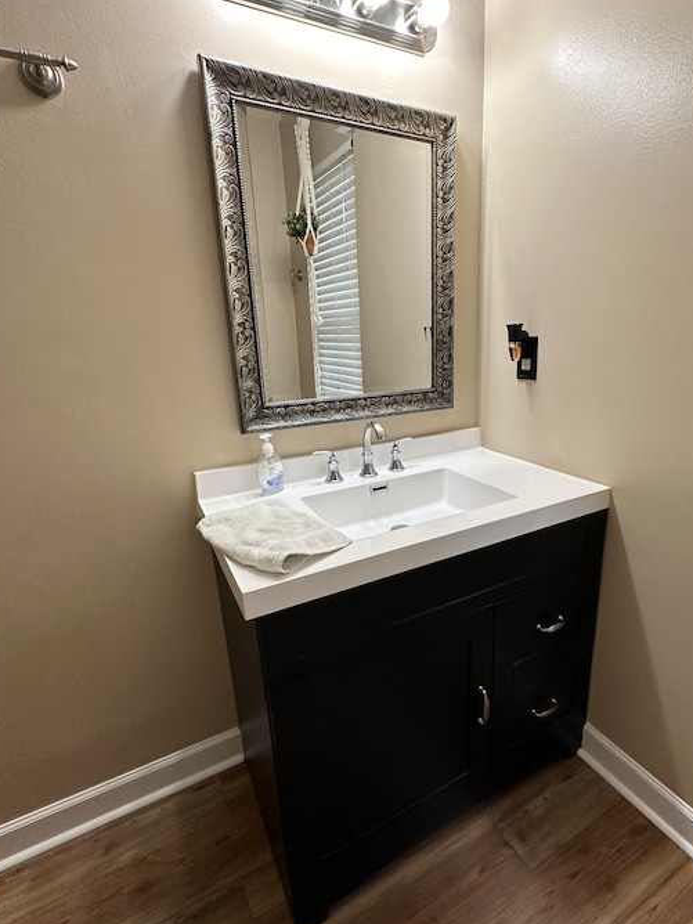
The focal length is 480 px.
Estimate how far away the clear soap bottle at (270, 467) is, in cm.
134.6
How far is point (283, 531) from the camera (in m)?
1.039
